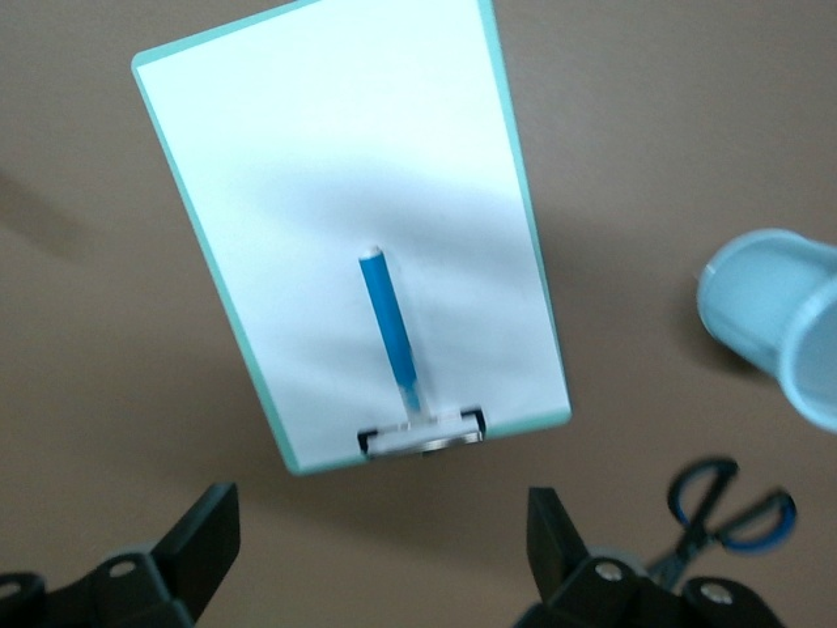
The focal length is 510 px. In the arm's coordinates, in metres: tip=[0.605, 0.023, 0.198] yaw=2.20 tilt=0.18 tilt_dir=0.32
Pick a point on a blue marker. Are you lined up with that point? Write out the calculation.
Blue marker: at (373, 264)
Going straight down, the gripper lands at: (418, 321)
Error right in the picture: about -0.028 m
Error up in the picture: about 0.043 m
Picture right, in the arm's axes = (cos(yaw), sin(yaw)) = (cos(2.20), sin(2.20)) = (-0.589, 0.808)
Picture up, in the arm's axes = (-sin(yaw), cos(yaw)) = (-0.808, -0.589)
Move = error right * picture right + error up * picture up = -0.028 * (-0.589, 0.808) + 0.043 * (-0.808, -0.589) = (-0.018, -0.048) m
Target = tip + move = (0.605, 0.023) + (-0.018, -0.048) = (0.587, -0.025) m
Length of the move = sqrt((-0.018)^2 + (-0.048)^2) = 0.051 m
Lined up (within 0.02 m)? 0.051 >= 0.02, so no
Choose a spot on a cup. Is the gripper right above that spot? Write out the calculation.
Cup: at (768, 287)
Going straight down, the gripper lands at: (418, 321)
Error right in the picture: about 0.193 m
Error up in the picture: about 0.041 m
Picture right, in the arm's axes = (cos(yaw), sin(yaw)) = (cos(2.20), sin(2.20)) = (-0.589, 0.808)
Picture up, in the arm's axes = (-sin(yaw), cos(yaw)) = (-0.808, -0.589)
Move = error right * picture right + error up * picture up = 0.193 * (-0.589, 0.808) + 0.041 * (-0.808, -0.589) = (-0.147, 0.132) m
Target = tip + move = (0.605, 0.023) + (-0.147, 0.132) = (0.458, 0.155) m
Length of the move = sqrt((-0.147)^2 + 0.132^2) = 0.198 m
Lined up (within 0.02 m)? 0.198 >= 0.02, so no
